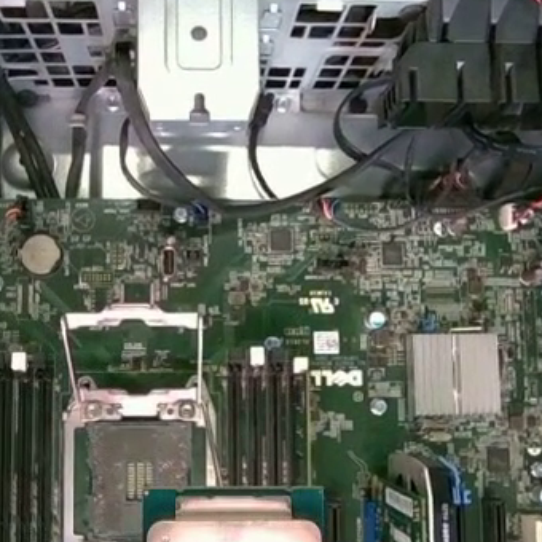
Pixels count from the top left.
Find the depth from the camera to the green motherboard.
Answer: around 326 millimeters
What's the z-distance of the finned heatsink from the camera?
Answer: around 315 millimeters
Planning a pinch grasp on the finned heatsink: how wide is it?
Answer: around 45 millimeters
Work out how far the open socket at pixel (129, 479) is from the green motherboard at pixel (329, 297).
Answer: around 136 millimeters
